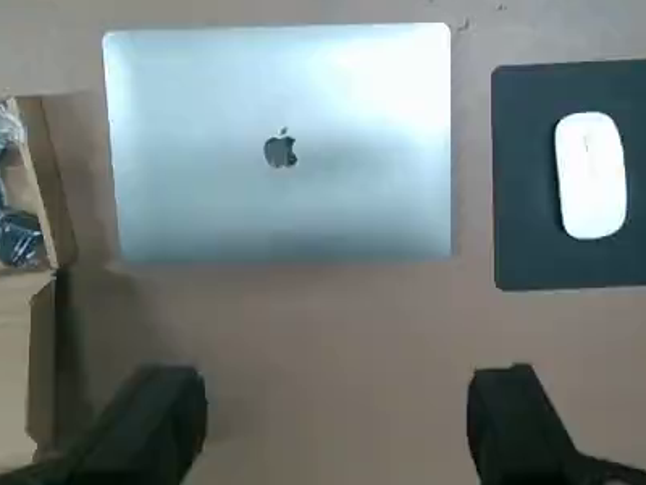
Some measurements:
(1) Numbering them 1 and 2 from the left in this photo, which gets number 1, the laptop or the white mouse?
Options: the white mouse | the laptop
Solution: the laptop
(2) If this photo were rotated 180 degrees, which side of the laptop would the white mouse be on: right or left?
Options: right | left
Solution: left
